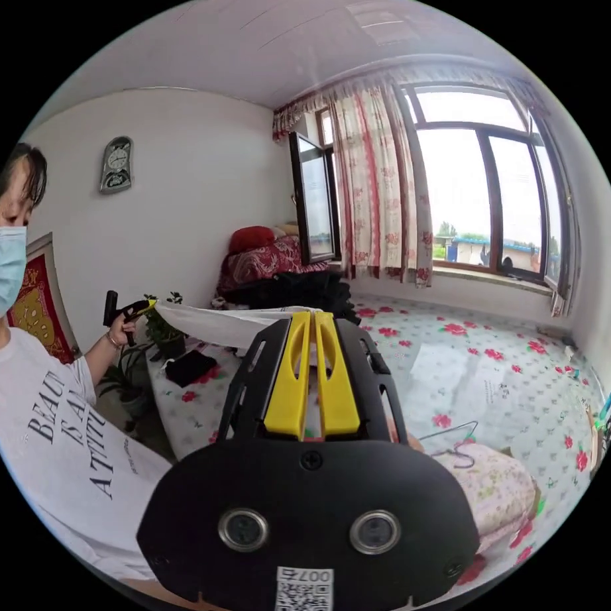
From the viewpoint of this photo, the surface at <410, 284> is 146.9 cm away.
Measured from the camera, the surface at <313, 244> sits behind the surface at <220, 362> by 75.8 cm.
Weighing the surface at <206, 392> against the surface at <303, 160> for camera distance, the nearer is the surface at <206, 392>.
Relative to the camera, the surface at <443, 413> sits at a depth of 51.9 cm.
